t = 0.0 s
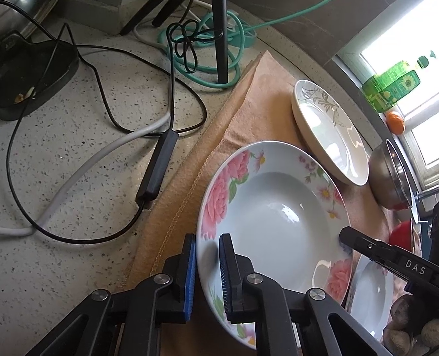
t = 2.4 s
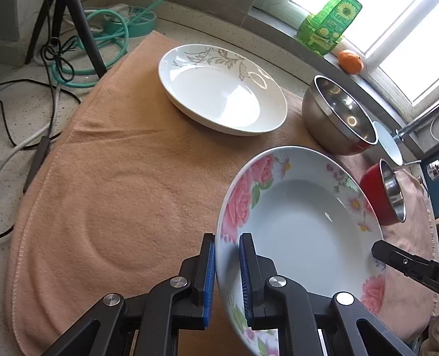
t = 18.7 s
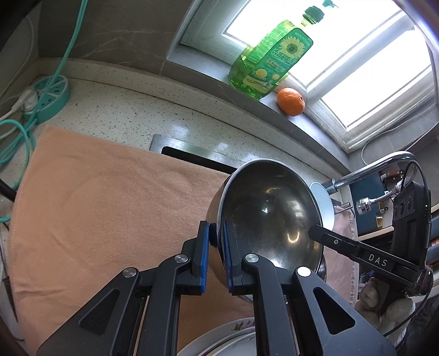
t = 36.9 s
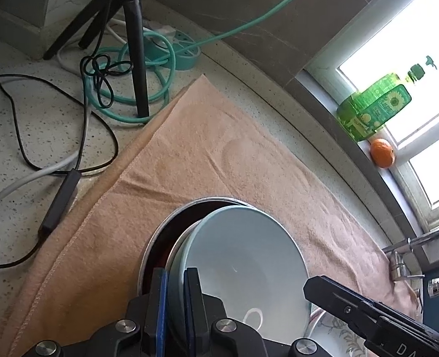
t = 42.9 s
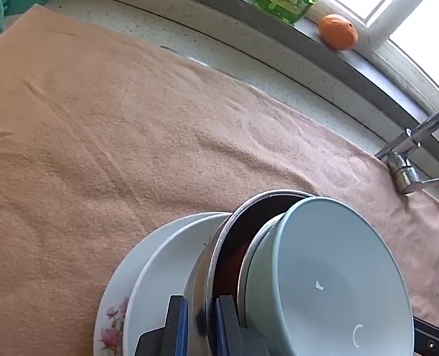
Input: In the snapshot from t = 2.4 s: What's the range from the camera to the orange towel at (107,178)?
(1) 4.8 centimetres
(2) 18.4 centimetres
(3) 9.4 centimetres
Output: (2) 18.4 centimetres
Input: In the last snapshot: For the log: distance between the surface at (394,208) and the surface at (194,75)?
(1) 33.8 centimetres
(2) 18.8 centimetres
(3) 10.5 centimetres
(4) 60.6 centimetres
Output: (1) 33.8 centimetres
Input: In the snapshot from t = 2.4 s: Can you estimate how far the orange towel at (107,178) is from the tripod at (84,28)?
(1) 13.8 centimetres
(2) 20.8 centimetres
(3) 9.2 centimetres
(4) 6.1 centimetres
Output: (2) 20.8 centimetres
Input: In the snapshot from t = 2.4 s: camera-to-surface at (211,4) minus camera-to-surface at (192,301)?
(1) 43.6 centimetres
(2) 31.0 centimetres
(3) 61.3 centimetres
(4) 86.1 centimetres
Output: (2) 31.0 centimetres
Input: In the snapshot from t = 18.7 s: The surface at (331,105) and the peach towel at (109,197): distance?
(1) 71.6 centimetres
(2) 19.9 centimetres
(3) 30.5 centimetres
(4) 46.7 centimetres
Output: (1) 71.6 centimetres
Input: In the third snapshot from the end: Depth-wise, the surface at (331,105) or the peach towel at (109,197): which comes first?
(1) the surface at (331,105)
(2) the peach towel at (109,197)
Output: (2) the peach towel at (109,197)
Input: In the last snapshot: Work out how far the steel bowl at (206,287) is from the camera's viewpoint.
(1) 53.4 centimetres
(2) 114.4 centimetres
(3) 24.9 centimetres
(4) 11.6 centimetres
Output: (4) 11.6 centimetres
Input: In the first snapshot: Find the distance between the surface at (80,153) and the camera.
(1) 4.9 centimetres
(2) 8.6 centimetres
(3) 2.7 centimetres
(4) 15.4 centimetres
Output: (4) 15.4 centimetres
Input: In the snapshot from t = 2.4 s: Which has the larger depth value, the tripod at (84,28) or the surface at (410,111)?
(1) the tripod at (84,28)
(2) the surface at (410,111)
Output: (2) the surface at (410,111)
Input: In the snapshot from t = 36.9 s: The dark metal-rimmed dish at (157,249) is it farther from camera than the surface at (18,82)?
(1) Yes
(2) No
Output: (2) No
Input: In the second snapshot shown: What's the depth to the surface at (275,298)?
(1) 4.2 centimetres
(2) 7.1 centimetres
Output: (2) 7.1 centimetres
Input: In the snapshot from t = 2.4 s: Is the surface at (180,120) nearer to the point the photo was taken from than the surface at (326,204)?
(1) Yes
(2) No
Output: (2) No
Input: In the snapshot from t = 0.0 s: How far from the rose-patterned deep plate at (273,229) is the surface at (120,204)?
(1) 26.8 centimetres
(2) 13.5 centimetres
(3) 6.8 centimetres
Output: (2) 13.5 centimetres
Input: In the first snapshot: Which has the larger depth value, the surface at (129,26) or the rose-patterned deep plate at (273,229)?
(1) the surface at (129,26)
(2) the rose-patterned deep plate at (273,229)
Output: (1) the surface at (129,26)
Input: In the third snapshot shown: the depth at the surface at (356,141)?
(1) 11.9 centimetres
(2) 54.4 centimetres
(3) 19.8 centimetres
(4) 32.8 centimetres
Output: (2) 54.4 centimetres
